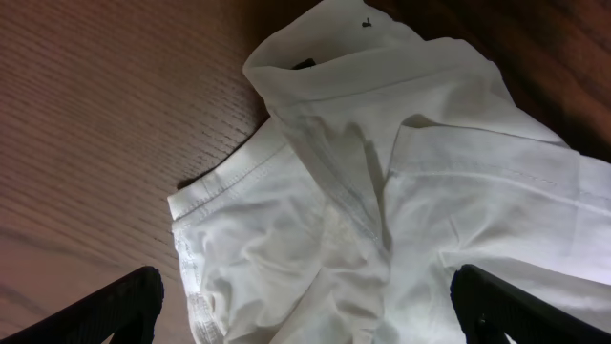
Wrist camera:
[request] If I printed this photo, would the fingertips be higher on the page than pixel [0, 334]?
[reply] Yes.
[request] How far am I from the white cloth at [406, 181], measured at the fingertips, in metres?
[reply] 0.068 meters.
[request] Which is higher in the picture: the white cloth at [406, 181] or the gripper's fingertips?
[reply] The white cloth at [406, 181].
